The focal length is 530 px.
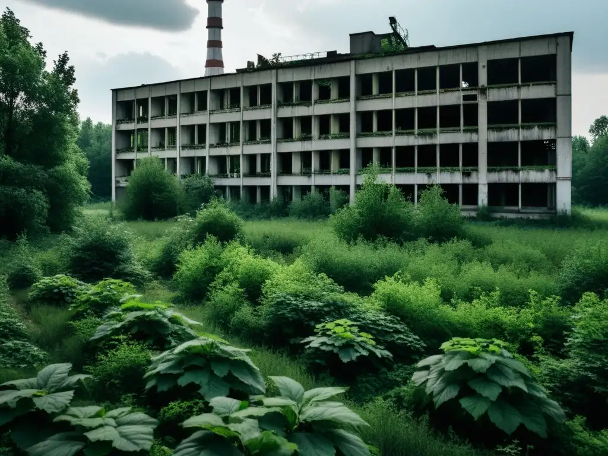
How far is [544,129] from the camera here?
34.0 meters

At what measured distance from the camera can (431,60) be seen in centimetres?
3703

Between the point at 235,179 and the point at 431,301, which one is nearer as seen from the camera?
the point at 431,301

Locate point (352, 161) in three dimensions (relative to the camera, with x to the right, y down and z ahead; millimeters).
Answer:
(3649, -4992, 40250)

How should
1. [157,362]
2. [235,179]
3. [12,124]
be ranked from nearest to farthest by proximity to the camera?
1. [157,362]
2. [12,124]
3. [235,179]

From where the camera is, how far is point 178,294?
16.7 meters

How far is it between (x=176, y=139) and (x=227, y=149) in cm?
683

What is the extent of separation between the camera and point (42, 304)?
1359 cm

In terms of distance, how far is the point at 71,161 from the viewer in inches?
1179

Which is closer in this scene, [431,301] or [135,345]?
[135,345]

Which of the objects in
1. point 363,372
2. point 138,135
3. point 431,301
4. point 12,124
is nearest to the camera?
point 363,372

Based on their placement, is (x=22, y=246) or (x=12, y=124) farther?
(x=12, y=124)

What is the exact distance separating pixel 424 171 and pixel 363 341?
2911 centimetres

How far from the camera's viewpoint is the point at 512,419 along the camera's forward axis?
673 centimetres

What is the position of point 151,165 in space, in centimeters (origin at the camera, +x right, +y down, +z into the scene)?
(-1211, -493, 4244)

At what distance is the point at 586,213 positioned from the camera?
39.1 metres

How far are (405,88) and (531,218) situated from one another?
46.1 feet

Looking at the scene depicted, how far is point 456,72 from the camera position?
3831 centimetres

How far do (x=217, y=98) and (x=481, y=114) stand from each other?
24.0 meters

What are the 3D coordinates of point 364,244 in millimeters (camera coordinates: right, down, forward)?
(2343, 658, 20750)

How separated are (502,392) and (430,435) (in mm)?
1118

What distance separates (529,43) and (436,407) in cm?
3276

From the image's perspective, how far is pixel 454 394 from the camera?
22.8 ft
